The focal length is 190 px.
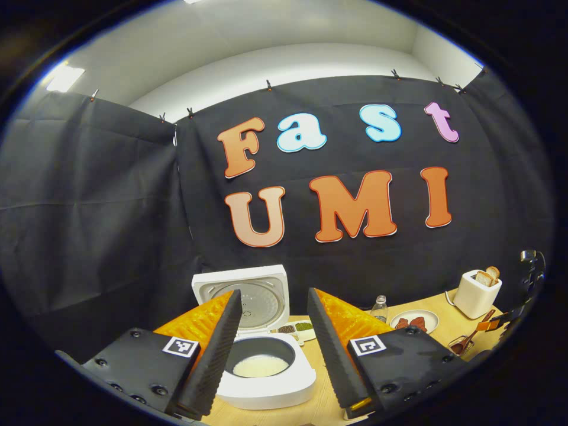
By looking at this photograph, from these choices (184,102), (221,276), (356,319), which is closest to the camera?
(356,319)

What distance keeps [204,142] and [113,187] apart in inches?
24.42

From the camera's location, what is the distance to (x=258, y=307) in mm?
424

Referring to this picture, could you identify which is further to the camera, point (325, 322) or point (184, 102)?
point (184, 102)

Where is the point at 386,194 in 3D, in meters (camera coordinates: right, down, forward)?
(0.439, -0.091, 0.719)

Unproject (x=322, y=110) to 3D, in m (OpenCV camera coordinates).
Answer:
(0.197, -0.574, 0.795)

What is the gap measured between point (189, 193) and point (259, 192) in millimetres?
478

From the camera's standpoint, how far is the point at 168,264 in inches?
31.35

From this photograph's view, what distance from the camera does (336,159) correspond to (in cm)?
77.7

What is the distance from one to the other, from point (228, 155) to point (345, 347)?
102.2 centimetres

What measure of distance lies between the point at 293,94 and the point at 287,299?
1.053 metres

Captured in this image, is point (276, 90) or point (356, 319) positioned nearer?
point (356, 319)

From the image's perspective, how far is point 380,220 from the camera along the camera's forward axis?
2.404ft

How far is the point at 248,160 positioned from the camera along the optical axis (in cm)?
90.2

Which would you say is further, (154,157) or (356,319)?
(154,157)

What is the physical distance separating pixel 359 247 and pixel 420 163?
531 millimetres

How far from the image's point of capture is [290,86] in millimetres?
844

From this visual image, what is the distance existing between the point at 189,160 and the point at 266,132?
0.531m

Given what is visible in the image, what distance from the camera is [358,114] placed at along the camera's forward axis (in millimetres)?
744

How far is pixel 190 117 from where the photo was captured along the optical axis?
3.392ft

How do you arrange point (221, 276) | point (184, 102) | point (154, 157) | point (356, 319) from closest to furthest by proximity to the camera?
point (356, 319), point (221, 276), point (154, 157), point (184, 102)

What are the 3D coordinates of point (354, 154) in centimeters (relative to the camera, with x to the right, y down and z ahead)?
(31.4, -29.3, 75.6)

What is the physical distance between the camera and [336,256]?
2.617 feet
